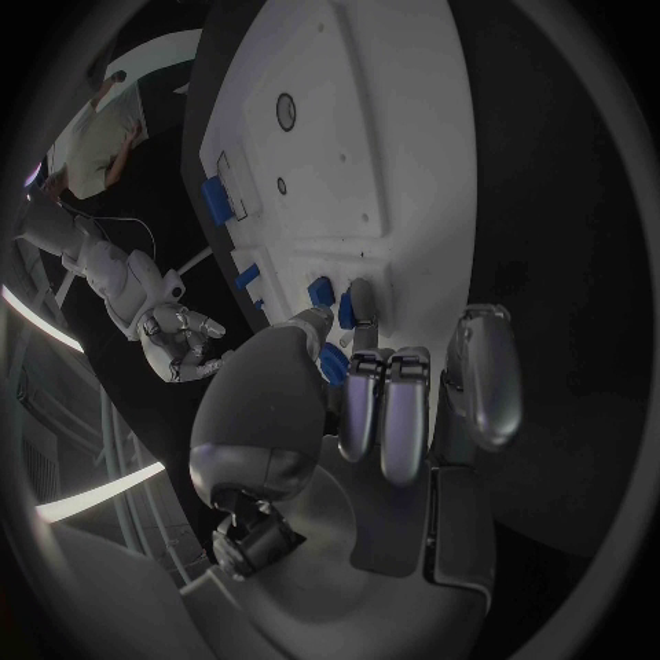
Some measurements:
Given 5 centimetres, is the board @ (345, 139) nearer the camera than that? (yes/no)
No.

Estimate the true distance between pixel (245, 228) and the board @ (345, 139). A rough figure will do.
22 centimetres.

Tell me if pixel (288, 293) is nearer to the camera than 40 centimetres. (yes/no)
Yes.

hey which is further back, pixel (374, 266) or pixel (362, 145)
Pixel (374, 266).

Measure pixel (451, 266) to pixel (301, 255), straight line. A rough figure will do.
13 centimetres.

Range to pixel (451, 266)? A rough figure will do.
8 centimetres.

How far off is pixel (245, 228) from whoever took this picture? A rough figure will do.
25 centimetres.

